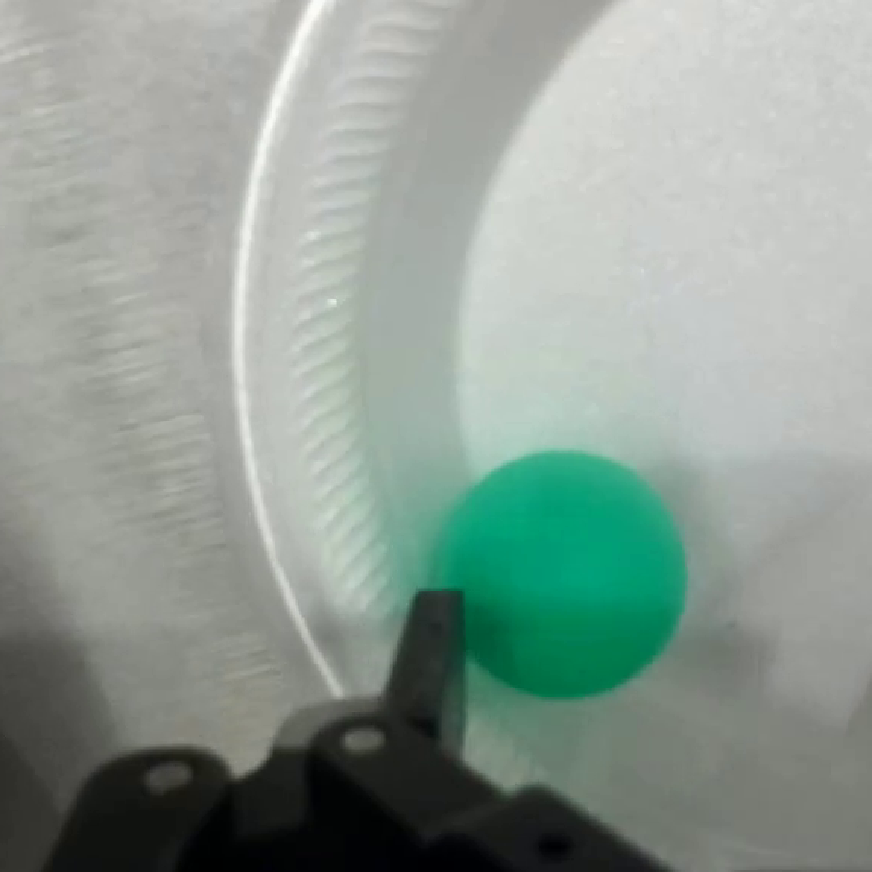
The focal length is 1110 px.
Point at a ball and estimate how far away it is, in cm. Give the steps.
Location: (564, 575)
Opposite edges: (510, 462), (614, 687)
Apparent span = √((614 − 510)² + (687 − 462)²) = 248 px
True span ≈ 4.0 cm
Depth = focal length × true span ÷ apparent span = 1110 × 4.0 ÷ 248 = 17.9 cm
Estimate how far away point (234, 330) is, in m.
0.17
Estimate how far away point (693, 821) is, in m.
0.20
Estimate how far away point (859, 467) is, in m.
0.20
